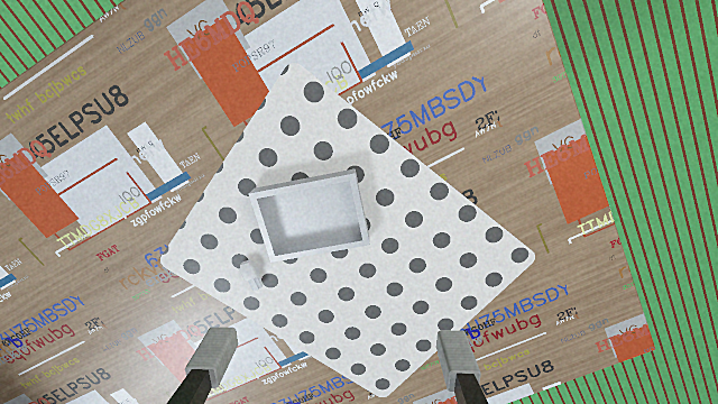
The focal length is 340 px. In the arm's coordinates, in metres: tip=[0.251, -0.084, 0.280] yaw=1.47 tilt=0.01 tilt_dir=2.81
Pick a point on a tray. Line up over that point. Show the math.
Tray: pixel (311, 216)
Going straight down, the gripper lands at: (353, 181)
Error right in the image ≈ -0.046 m
Error up in the image ≈ -0.044 m
Image right, in the arm's axes = (cos(yaw), sin(yaw)) = (cos(1.47), sin(1.47)) = (0.101, 0.995)
Image up, in the arm's axes = (-sin(yaw), cos(yaw)) = (-0.995, 0.101)
Move = error right * image right + error up * image up = -0.046 * (0.101, 0.995) + (-0.044) * (-0.995, 0.101) = (0.039, -0.050) m
Target = tip + move = (0.251, -0.084) + (0.039, -0.050) = (0.290, -0.134) m
Length of the move = sqrt(0.039^2 + (-0.050)^2) = 0.063 m
Lined up before the move (within 0.02 m)? 0.063 >= 0.02, so no
